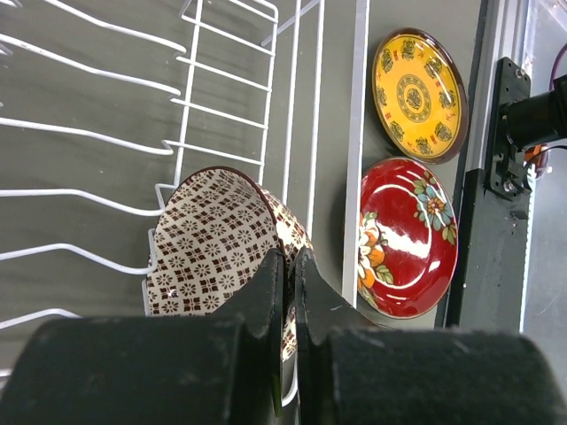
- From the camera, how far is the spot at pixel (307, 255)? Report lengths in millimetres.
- I'd estimate 137 millimetres.
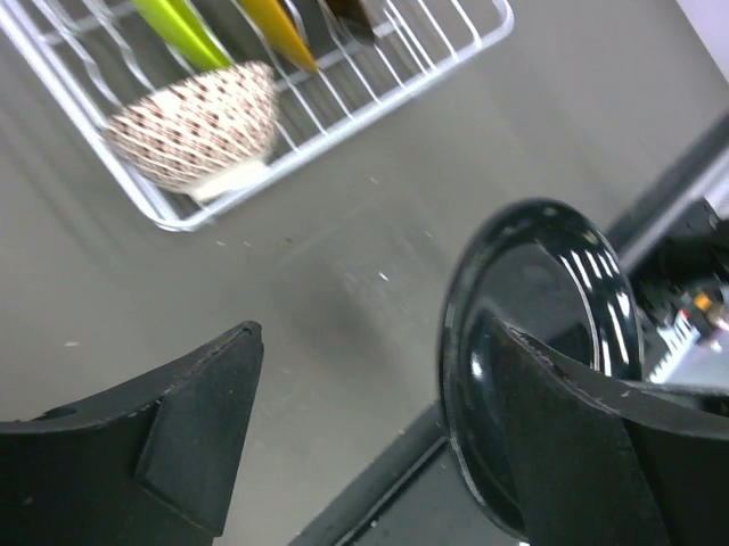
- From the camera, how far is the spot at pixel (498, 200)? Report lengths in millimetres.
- I'd estimate 453 millimetres.
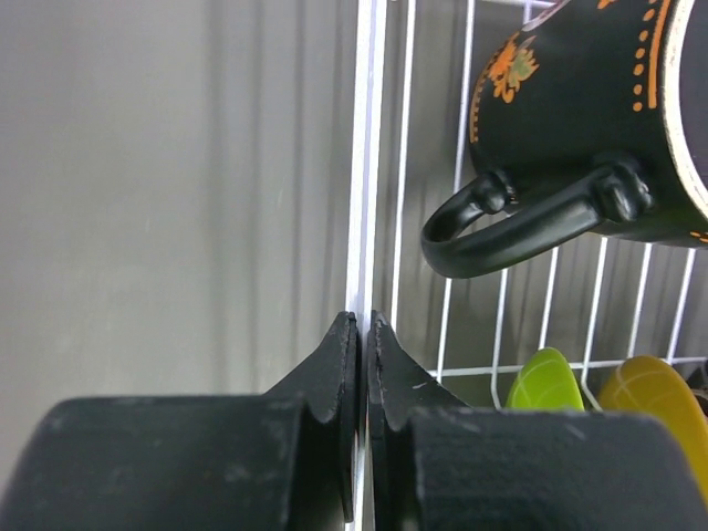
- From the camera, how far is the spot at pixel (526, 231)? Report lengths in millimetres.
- I'd estimate 133 millimetres.
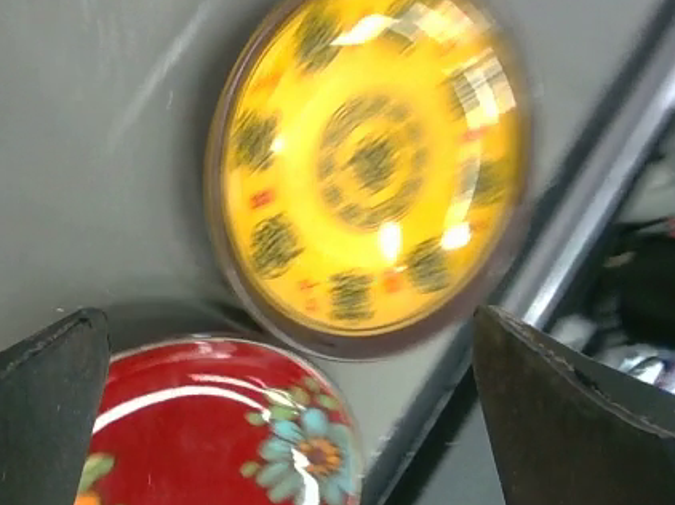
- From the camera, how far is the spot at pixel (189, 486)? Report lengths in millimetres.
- I'd estimate 235 millimetres.
